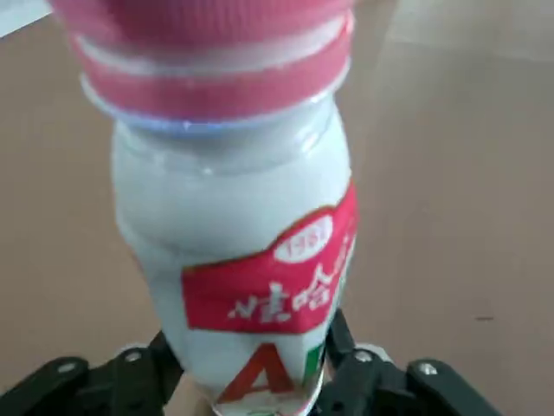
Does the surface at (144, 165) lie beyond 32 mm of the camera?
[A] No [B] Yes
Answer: [B] Yes
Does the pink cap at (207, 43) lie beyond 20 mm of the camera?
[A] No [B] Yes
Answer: [B] Yes
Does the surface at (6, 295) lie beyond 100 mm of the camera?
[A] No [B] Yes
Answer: [B] Yes
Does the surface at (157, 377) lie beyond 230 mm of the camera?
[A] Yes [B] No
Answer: [B] No
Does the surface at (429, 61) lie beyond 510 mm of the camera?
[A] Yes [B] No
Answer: [B] No
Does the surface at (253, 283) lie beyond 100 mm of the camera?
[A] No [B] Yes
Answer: [A] No
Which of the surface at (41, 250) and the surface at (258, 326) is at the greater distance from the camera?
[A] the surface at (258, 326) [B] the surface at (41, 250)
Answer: [B] the surface at (41, 250)
